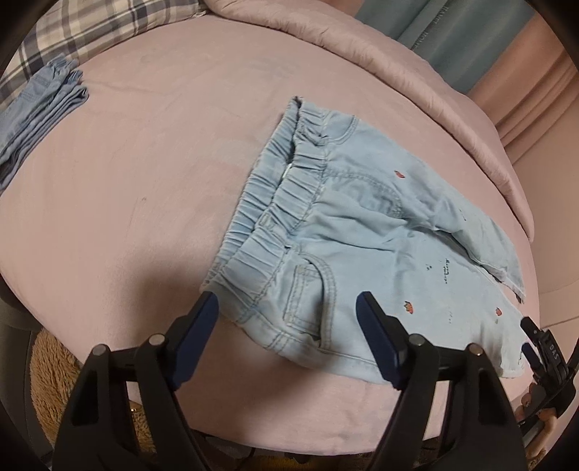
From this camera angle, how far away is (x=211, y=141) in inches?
7.52

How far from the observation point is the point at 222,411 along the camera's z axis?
0.108 meters

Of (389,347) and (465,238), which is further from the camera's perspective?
(465,238)

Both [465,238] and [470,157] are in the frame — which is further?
[470,157]

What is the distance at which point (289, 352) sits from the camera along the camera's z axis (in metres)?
0.132

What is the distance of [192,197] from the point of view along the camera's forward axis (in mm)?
164

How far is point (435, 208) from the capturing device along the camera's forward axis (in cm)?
20.8

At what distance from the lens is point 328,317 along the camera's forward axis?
0.146 metres

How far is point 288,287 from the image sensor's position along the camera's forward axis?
0.147m

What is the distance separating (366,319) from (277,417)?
99 mm

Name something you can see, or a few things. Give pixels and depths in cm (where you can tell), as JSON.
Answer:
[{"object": "plaid pillow", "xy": [90, 25]}, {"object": "elastic waistband", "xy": [274, 202], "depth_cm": 16.5}, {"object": "pants", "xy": [362, 253], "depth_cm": 19.0}, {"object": "pink bed sheet", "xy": [144, 180], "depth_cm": 15.3}]

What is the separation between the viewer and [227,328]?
13.3 centimetres

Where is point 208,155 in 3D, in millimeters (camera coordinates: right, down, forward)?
(-73, -76, 184)

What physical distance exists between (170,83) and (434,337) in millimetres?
439

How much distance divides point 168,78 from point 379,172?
0.302m

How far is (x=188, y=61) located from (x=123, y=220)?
0.293 m

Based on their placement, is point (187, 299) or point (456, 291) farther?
point (456, 291)

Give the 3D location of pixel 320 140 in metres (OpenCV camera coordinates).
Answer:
(0.031, -0.099, 0.208)
